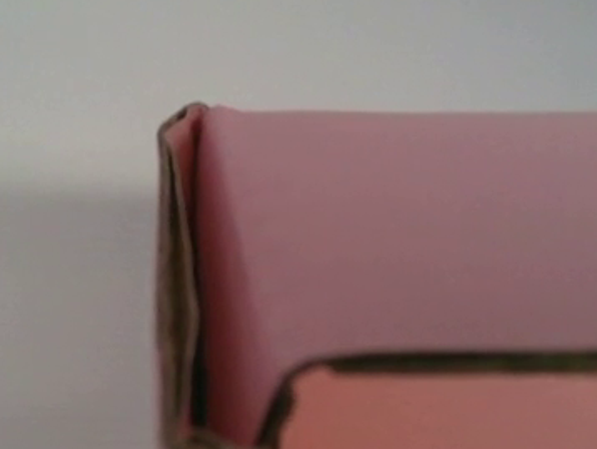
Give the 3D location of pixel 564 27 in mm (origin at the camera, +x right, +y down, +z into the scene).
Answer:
(192, -142, 521)

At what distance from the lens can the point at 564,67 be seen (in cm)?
48.1

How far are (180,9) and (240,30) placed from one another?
35 millimetres

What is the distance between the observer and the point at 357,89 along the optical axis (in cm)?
38.0

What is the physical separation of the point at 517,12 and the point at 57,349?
0.423 meters

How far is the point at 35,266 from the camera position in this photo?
237 mm

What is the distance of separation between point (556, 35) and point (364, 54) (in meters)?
0.179

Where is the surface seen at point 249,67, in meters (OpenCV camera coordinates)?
(-0.027, -0.083, 0.358)

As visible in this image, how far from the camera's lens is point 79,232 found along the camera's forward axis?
0.831 ft

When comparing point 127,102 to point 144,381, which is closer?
point 144,381

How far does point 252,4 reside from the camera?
0.397 metres

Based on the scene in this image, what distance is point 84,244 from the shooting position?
9.86 inches

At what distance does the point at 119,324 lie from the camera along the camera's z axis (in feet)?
0.769

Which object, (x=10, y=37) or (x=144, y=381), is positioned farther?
(x=10, y=37)

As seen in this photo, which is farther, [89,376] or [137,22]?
[137,22]

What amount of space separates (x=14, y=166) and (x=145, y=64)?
0.320 ft

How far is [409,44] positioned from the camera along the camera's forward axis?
1.412ft

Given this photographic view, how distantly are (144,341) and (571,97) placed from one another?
0.344 meters

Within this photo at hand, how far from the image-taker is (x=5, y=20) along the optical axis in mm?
315

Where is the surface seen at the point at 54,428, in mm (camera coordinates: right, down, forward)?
(-80, 67, 202)

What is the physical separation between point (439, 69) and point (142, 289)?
25.7 cm

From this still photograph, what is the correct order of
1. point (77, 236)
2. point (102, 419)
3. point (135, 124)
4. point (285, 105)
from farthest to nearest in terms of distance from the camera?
point (285, 105), point (135, 124), point (77, 236), point (102, 419)

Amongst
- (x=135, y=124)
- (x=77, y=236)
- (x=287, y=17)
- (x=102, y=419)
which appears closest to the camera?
(x=102, y=419)
